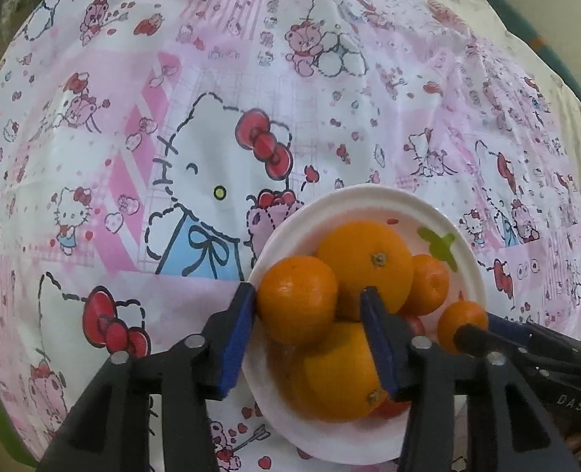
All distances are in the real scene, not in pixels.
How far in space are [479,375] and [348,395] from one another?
6.6 centimetres

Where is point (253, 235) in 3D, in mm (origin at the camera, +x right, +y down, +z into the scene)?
(-23, -1, 165)

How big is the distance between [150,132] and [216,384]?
15.4 centimetres

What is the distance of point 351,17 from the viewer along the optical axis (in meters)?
0.251

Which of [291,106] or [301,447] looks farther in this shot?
[291,106]

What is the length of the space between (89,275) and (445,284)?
0.223 meters

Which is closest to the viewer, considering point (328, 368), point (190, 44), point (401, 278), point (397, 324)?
point (397, 324)

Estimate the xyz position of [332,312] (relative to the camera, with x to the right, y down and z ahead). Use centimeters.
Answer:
(1.9, 3.6, 12.1)

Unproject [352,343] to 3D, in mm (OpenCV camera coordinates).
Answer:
(30, 53, 120)

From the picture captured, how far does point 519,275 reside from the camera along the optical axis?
221 mm

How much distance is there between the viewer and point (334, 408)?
10.9 cm

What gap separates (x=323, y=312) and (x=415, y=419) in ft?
0.233

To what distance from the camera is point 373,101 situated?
202 mm

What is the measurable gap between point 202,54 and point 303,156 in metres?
0.126

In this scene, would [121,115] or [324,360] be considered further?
[121,115]

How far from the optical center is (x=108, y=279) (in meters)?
0.115

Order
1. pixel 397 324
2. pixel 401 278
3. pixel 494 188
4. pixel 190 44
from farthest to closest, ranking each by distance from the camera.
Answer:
pixel 494 188 → pixel 190 44 → pixel 401 278 → pixel 397 324

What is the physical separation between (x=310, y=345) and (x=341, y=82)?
208 mm

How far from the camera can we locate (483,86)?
0.272 meters

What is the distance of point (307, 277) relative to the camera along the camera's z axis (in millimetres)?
118

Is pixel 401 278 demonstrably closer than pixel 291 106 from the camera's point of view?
Yes

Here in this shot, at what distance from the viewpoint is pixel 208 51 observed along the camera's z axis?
177 millimetres

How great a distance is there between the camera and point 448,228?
18.7cm
